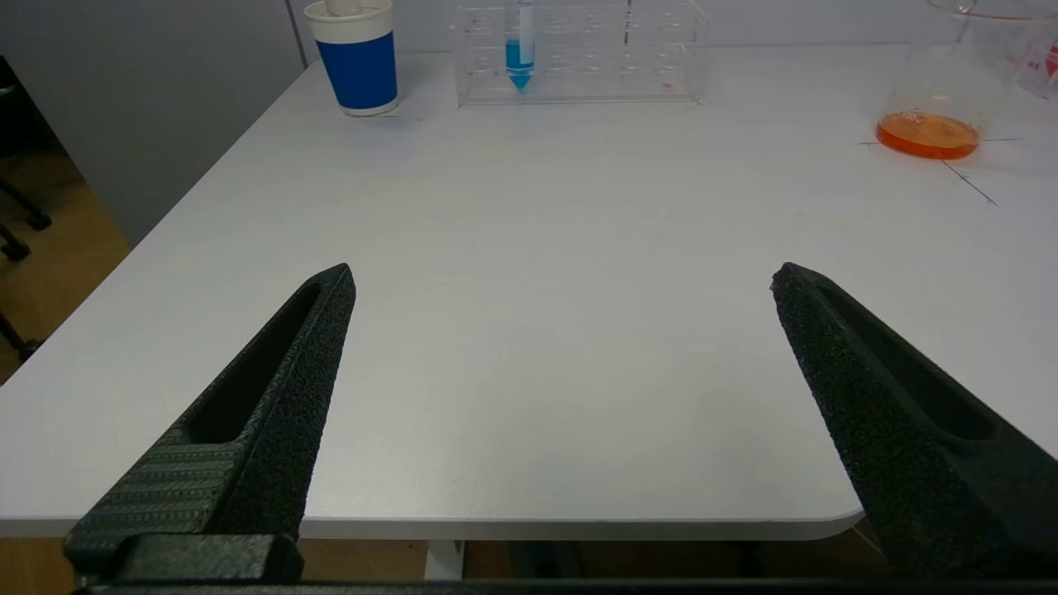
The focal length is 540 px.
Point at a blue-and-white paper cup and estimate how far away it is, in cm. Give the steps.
Position in the image: (354, 35)
Edges: (322, 60), (394, 55)
Span in pixels = sqrt((394 - 322)^2 + (60 - 55)^2) = 72 px
Actual span: about 6.5 cm
Distance from the camera = focal length * actual span / span in pixels = 540 * 6.5 / 72 = 48.8 cm
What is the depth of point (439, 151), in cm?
45.6
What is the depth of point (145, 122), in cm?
78.1
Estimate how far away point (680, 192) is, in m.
0.391
